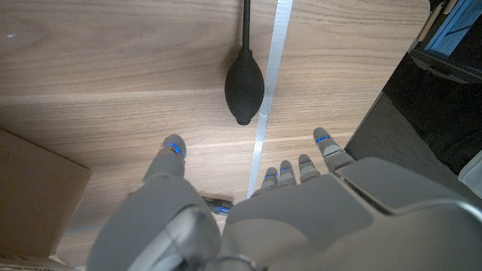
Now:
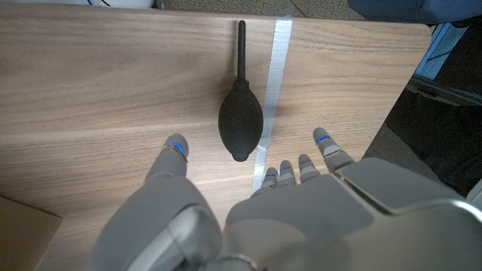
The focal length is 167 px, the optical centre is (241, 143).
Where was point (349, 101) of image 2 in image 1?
[345, 73]
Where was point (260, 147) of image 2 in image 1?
[261, 114]
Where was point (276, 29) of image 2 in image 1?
[278, 1]
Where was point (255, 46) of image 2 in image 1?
[259, 17]
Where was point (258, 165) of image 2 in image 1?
[259, 131]
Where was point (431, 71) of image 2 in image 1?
[448, 47]
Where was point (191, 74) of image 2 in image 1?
[201, 43]
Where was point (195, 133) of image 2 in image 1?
[204, 99]
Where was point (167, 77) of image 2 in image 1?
[180, 46]
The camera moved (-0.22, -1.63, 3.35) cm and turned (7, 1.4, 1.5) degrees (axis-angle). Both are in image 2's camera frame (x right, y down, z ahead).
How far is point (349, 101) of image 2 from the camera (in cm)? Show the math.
In image 1: (345, 73)
Lens distortion: small, but non-square pixels can throw off triangulation
Depth by eye ≈ 24.6 cm
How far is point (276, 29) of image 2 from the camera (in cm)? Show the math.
In image 1: (278, 1)
Lens distortion: small, but non-square pixels can throw off triangulation
Depth by eye ≈ 17.5 cm
